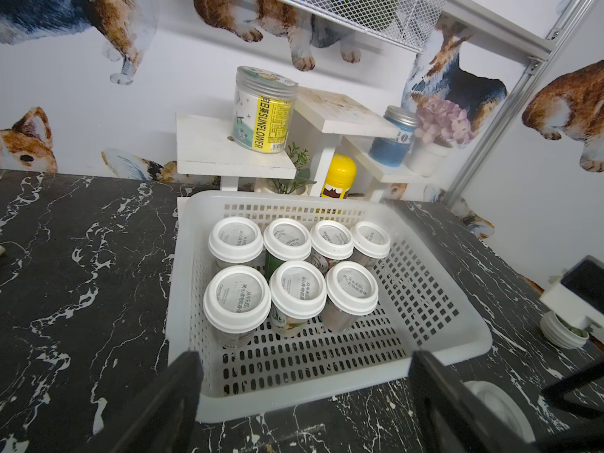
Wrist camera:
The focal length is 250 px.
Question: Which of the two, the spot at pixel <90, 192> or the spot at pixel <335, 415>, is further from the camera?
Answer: The spot at pixel <90, 192> lies farther out.

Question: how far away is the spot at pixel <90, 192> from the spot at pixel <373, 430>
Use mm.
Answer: The distance is about 549 millimetres.

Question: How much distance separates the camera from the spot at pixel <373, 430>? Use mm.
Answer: Looks like 288 millimetres.

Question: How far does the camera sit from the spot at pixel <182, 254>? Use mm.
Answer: Maybe 271 millimetres.

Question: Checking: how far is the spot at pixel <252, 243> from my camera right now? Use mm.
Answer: Somewhere near 328 millimetres.

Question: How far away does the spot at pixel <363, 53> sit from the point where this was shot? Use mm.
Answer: 499 millimetres, roughly.

